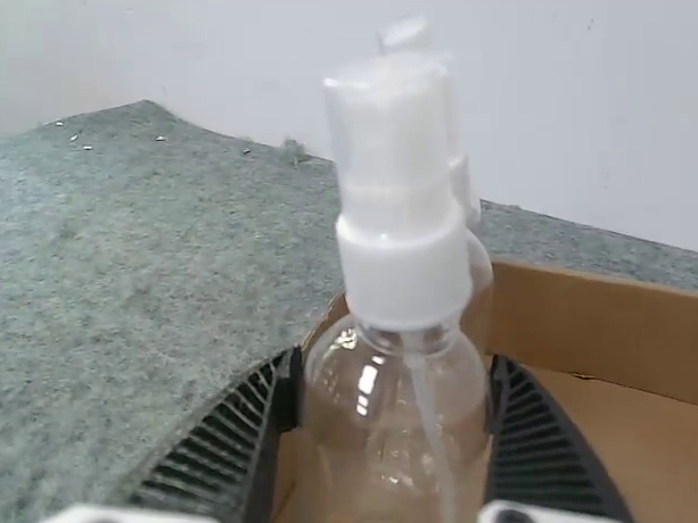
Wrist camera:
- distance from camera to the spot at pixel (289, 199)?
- 16.0 inches
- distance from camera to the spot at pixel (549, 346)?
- 9.1 inches
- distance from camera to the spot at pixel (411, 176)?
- 3.2 inches
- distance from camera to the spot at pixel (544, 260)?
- 12.7 inches
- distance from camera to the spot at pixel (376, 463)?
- 4.1 inches
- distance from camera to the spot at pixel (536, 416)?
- 3.8 inches
